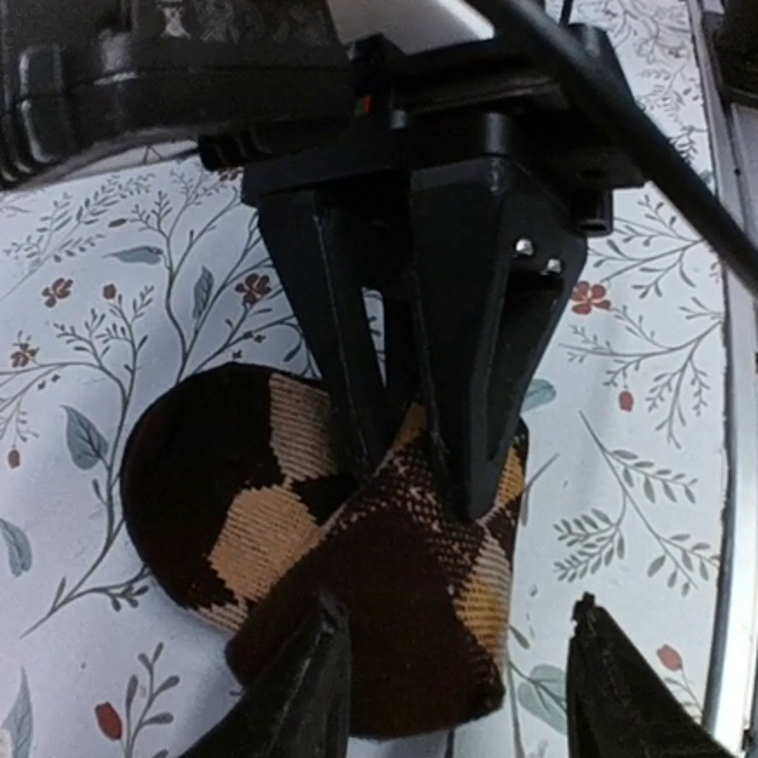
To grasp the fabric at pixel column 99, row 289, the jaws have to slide left.
